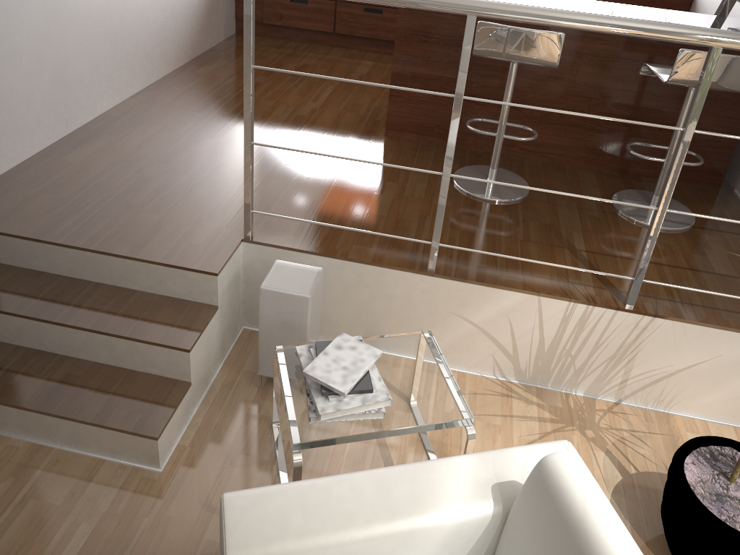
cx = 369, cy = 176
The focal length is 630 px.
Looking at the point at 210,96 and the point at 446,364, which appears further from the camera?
the point at 210,96

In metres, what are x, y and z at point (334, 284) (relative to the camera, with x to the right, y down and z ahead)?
(-0.14, 0.44, 2.58)

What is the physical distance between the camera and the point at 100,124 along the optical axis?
11.3 ft

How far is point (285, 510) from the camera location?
1.39 m

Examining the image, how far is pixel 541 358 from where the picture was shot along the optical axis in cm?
254

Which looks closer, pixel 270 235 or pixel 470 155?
pixel 270 235

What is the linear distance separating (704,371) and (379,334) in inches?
49.8

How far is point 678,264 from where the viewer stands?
8.83ft

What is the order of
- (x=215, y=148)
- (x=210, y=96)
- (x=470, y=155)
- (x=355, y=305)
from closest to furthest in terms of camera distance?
(x=355, y=305)
(x=215, y=148)
(x=470, y=155)
(x=210, y=96)

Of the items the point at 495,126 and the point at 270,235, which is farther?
the point at 495,126

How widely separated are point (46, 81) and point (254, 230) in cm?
135

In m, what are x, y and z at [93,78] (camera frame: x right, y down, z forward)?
(-1.50, -0.53, 3.44)

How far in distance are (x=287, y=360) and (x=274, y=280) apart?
0.34 meters

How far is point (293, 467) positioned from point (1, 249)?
5.02 feet

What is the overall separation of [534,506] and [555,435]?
1101 mm

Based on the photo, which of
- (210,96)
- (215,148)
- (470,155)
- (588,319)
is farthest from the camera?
(210,96)

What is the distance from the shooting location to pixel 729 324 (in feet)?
7.70

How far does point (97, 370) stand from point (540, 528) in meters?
1.63

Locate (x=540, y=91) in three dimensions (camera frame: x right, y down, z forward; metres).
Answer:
(0.91, -0.45, 3.37)

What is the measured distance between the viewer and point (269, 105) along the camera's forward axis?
392 centimetres

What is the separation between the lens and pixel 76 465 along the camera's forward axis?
6.85 feet

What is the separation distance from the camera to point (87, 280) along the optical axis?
8.13ft

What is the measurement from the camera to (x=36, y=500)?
6.45 feet
